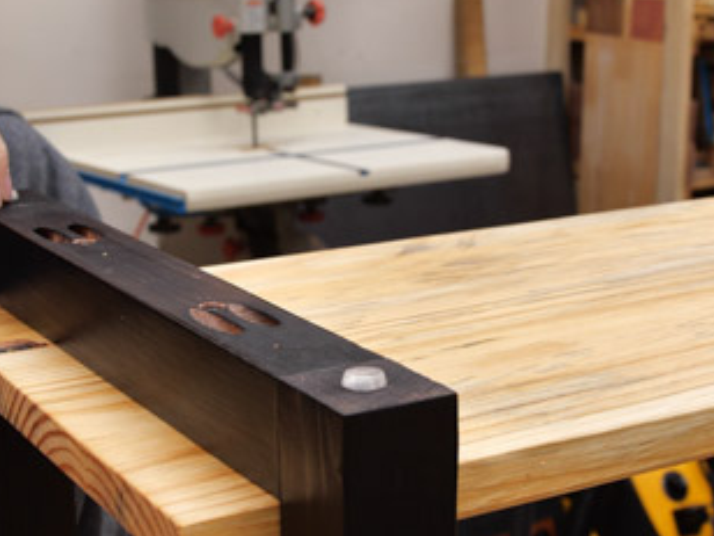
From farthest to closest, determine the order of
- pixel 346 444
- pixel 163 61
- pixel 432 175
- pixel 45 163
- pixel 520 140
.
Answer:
pixel 520 140 > pixel 163 61 > pixel 432 175 > pixel 45 163 > pixel 346 444

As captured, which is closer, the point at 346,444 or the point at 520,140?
the point at 346,444

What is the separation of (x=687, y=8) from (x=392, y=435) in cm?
327

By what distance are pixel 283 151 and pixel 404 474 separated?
239 centimetres

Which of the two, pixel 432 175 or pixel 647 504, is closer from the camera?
pixel 647 504

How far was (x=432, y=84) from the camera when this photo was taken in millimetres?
3525

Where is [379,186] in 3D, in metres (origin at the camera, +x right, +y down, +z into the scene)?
(0.04, -0.16, 2.53)

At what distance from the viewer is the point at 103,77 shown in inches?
133

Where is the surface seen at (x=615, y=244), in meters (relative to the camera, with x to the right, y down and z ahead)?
(0.15, -0.01, 0.74)

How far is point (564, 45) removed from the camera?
13.4 feet

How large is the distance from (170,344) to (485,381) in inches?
5.2

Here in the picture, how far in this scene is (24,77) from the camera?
328 cm

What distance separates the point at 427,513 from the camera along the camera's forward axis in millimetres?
435

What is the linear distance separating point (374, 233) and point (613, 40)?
1059mm

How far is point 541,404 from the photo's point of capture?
1.63 ft

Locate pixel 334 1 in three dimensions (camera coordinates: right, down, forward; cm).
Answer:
(-7, -79, 371)

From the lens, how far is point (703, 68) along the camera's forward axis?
3.69 metres

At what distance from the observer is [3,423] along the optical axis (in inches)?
26.1

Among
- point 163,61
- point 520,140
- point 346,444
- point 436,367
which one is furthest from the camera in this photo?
point 520,140

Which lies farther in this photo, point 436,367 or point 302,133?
point 302,133

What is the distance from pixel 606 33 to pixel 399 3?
0.65m

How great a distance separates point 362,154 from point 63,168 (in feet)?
4.75

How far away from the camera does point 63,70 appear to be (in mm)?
3324
